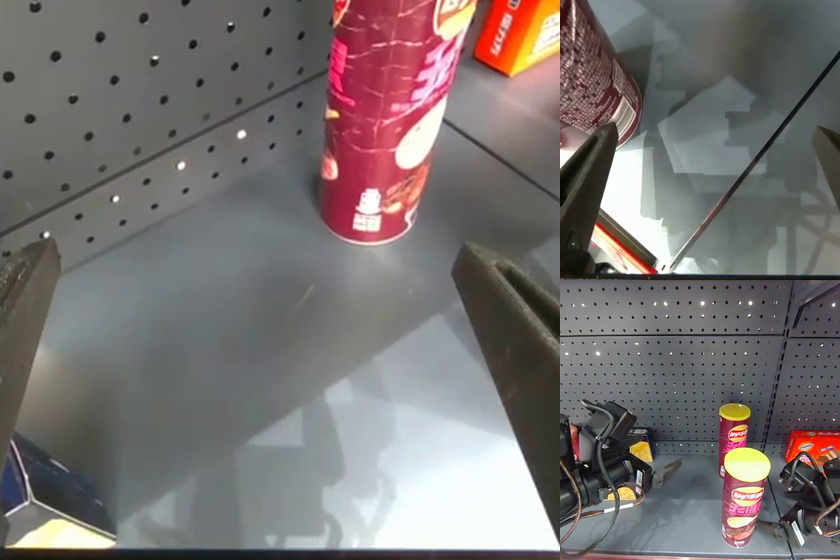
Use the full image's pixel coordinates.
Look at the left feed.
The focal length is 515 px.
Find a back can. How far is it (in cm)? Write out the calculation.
Location: (380, 126)
Edges: (326, 115), (441, 124)
Apparent size = √((441 − 326)² + (124 − 115)²) = 115 px
Actual size ≈ 5.8 cm
Depth = focal length × actual size ÷ apparent size = 515 × 5.8 ÷ 115 = 26.0 cm
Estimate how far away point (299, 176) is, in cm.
37.0
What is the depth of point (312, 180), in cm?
36.7
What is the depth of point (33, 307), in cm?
10.7
